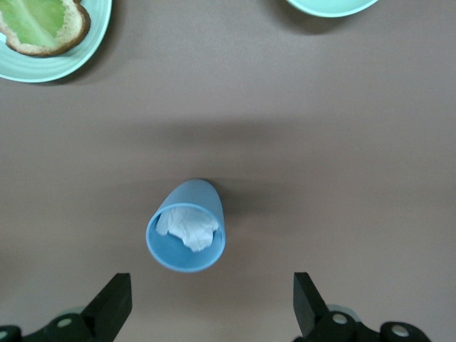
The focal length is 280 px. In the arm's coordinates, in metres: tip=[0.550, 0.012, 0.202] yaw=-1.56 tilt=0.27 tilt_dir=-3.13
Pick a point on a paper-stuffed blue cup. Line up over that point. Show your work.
Paper-stuffed blue cup: pixel (194, 201)
Where the gripper would land: (222, 165)
Offset right in the picture ≈ -0.026 m
Offset up in the picture ≈ -0.006 m
Picture right, in the arm's axes = (cos(yaw), sin(yaw)) = (cos(-1.56), sin(-1.56)) = (0.011, -1.000)
Picture up, in the arm's axes = (-sin(yaw), cos(yaw)) = (1.000, 0.011)
Move = offset right × picture right + offset up × picture up = -0.026 × (0.011, -1.000) + (-0.006) × (1.000, 0.011) = (-0.006, 0.026) m
Target = tip + move = (0.550, 0.012) + (-0.006, 0.026) = (0.544, 0.038) m
Length of the move = √((-0.006)² + 0.026²) = 0.027 m
Lined up already (within 0.02 m)? 0.027 ≥ 0.02, so no
